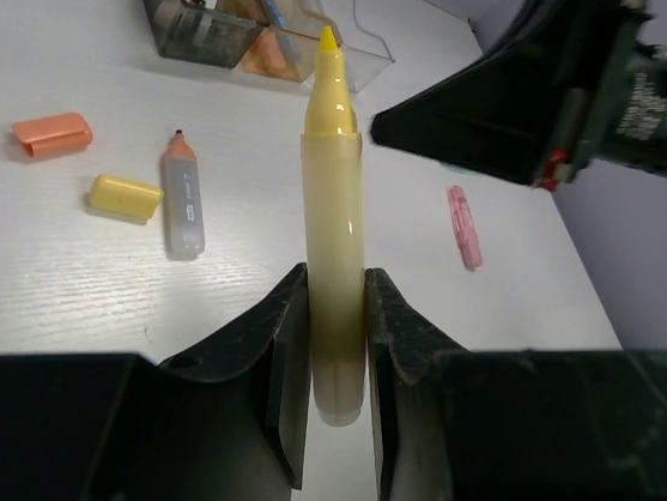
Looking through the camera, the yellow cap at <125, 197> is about 30.3 centimeters away.
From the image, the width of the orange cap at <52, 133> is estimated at 2.4 centimeters.
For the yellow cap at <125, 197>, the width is 2.2 centimeters.
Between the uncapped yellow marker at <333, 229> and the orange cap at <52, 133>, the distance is 26.3 centimeters.
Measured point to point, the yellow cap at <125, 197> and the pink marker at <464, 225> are 37.9 centimeters apart.
